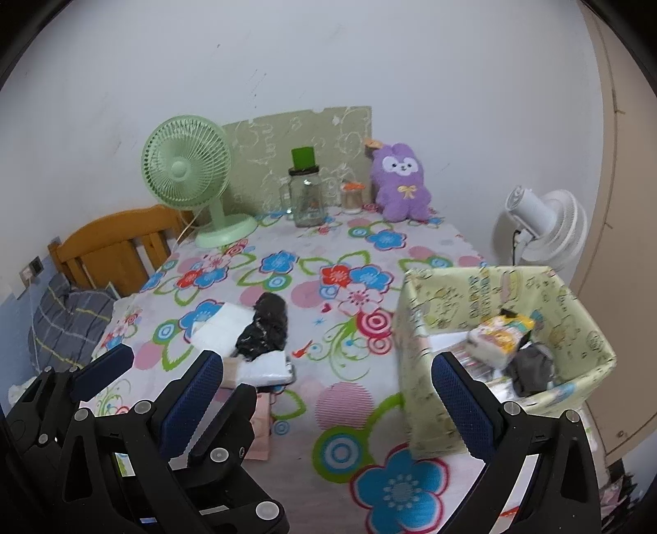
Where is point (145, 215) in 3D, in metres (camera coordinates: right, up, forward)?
(-0.588, 0.214, 0.648)

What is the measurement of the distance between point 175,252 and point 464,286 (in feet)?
2.099

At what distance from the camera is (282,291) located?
1.288 ft

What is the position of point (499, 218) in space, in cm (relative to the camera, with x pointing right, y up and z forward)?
(59.6, 21.7, 70.7)

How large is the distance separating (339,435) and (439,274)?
180mm

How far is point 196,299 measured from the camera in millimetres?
398

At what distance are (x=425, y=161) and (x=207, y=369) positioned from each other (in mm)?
726

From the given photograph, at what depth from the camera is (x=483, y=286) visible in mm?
231

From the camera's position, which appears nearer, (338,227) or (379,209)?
(338,227)

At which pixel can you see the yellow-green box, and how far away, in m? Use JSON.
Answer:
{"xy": [415, 362], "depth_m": 0.173}

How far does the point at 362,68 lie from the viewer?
0.474 metres

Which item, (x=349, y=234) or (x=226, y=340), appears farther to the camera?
(x=349, y=234)

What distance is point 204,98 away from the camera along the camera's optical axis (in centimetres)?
49.8

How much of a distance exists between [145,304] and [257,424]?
1.174 ft

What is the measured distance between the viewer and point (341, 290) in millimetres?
379

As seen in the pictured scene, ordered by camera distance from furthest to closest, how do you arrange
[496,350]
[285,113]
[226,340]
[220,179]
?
[285,113] > [220,179] > [226,340] > [496,350]

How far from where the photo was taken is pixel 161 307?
15.27 inches

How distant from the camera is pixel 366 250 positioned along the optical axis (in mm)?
473
